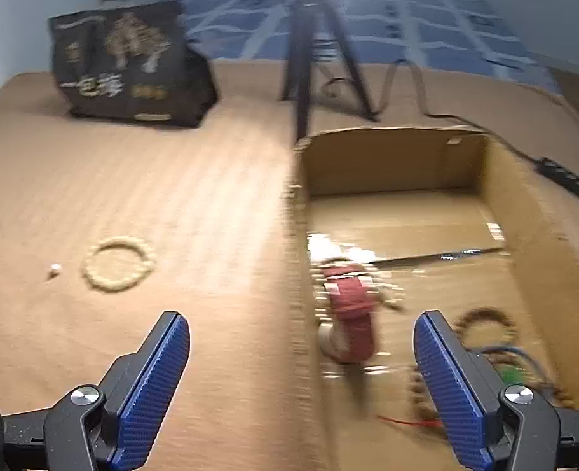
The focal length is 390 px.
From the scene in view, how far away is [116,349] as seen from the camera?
0.805 feet

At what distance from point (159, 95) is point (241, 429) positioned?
0.36 meters

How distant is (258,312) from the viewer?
26.4cm

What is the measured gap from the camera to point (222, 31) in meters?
0.69

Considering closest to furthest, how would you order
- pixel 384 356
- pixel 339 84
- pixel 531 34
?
pixel 384 356
pixel 339 84
pixel 531 34

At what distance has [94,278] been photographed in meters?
0.28

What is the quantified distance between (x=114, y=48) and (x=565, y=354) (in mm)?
528

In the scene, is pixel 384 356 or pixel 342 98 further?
pixel 342 98

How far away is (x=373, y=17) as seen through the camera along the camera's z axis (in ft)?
2.44

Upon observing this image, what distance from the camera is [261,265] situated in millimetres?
291

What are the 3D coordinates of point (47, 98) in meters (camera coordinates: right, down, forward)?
(-0.401, -0.219, 0.528)

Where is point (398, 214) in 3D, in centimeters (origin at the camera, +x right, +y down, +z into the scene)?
(8.9, -1.6, 31.0)

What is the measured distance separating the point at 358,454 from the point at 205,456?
8.7 centimetres

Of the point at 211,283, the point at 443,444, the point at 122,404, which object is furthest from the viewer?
the point at 211,283

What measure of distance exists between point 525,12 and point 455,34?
94.6 centimetres

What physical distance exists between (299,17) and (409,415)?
33.5 centimetres

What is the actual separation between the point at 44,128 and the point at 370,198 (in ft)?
1.49

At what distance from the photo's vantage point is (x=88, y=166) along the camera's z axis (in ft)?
1.28

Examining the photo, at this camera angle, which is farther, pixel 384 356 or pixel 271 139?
pixel 271 139

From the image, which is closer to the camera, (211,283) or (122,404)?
(122,404)

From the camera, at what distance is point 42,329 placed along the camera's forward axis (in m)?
0.26

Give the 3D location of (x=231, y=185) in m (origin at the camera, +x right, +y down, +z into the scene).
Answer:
(-0.054, -0.046, 0.357)

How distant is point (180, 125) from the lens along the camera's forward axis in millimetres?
434
